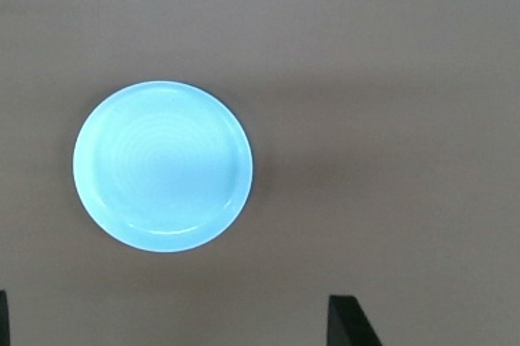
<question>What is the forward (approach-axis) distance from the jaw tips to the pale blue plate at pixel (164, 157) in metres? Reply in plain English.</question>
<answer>About 0.408 metres along the axis.</answer>
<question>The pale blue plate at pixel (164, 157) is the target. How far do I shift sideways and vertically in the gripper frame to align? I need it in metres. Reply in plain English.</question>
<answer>Move the gripper 0.033 metres to the left and 0.036 metres down.</answer>
